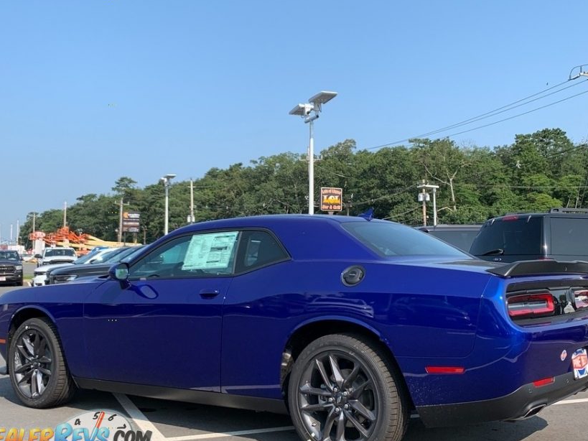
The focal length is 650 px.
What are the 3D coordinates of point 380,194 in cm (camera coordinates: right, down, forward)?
(1017, -309, 7621)

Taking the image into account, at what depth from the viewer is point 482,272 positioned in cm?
396

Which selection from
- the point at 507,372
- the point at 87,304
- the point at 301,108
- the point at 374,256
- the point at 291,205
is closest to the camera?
the point at 507,372

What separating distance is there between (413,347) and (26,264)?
7949cm

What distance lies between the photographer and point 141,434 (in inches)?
194

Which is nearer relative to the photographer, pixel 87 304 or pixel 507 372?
pixel 507 372

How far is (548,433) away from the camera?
4935 millimetres

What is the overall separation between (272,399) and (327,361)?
0.54m

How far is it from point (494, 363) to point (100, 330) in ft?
10.5

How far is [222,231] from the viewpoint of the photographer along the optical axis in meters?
5.09

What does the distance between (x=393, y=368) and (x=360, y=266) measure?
0.68m

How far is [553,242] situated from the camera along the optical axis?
32.5 feet

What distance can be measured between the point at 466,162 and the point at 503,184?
5.76m

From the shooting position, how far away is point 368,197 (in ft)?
252

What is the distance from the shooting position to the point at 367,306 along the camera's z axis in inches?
161

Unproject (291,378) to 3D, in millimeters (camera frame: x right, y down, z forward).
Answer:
(-19, 1063, 4356)

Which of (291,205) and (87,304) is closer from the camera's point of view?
(87,304)

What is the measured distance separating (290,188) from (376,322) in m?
72.7

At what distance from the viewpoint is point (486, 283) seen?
12.6 ft

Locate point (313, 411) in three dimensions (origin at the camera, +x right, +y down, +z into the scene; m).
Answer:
(0.13, 1.26, 4.28)

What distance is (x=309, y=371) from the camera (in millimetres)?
4274

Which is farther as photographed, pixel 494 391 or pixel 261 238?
pixel 261 238

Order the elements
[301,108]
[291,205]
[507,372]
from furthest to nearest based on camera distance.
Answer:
[291,205]
[301,108]
[507,372]
